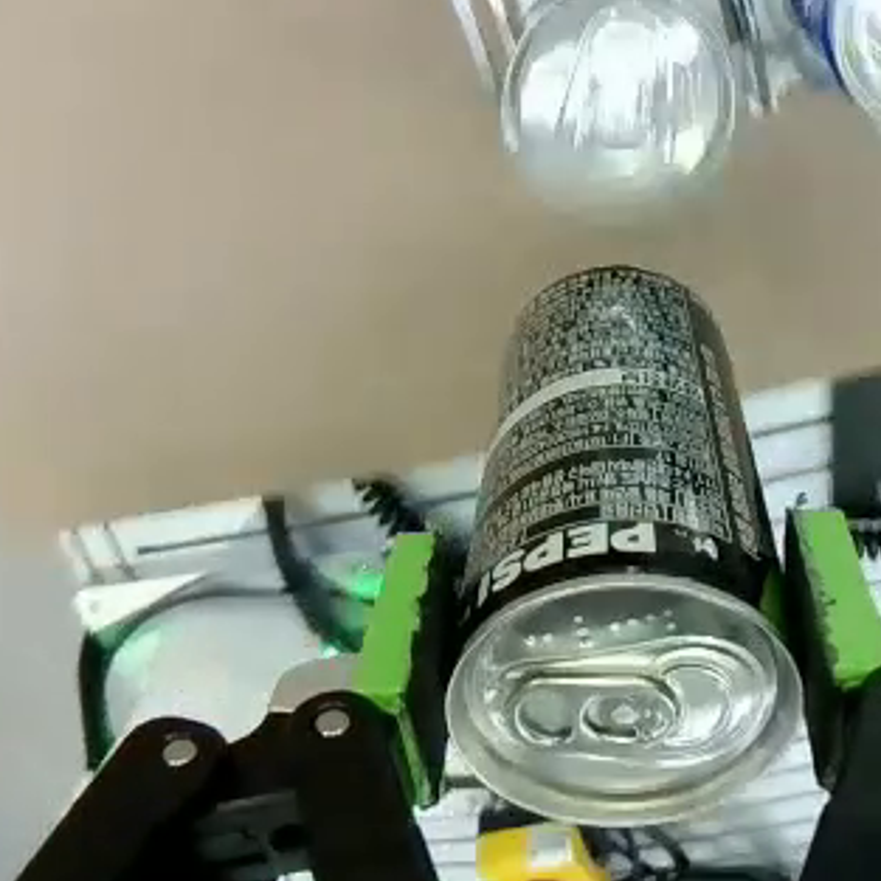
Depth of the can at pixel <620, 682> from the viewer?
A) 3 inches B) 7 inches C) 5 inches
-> C) 5 inches
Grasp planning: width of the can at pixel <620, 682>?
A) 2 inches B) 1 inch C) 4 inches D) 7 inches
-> A) 2 inches
